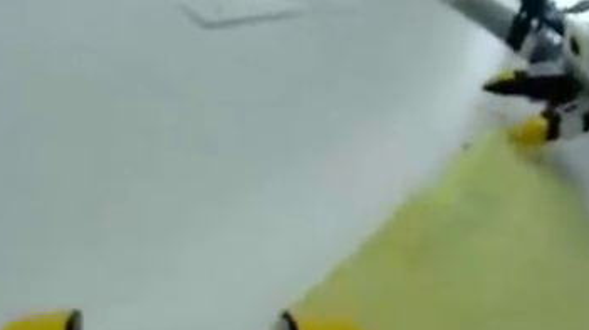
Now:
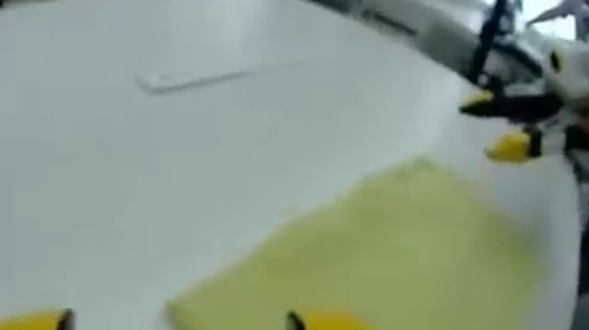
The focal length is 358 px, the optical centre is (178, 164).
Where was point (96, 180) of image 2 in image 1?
[136, 126]
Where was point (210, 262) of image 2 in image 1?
[305, 245]
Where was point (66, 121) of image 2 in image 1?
[90, 54]
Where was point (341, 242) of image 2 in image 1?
[447, 219]
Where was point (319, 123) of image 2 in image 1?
[392, 74]
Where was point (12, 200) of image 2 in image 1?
[18, 154]
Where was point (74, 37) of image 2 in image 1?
out of view
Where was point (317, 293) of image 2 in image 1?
[434, 287]
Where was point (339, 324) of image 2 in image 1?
on the gripper
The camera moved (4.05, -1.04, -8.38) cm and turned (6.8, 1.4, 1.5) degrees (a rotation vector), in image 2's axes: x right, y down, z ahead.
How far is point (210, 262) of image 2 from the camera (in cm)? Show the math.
In image 1: (305, 245)
Lens distortion: too large to triangulate
Depth by eye ≈ 25.6 cm
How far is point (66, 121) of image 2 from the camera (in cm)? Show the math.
In image 1: (90, 54)
Lens distortion: too large to triangulate
Depth by eye ≈ 38.8 cm
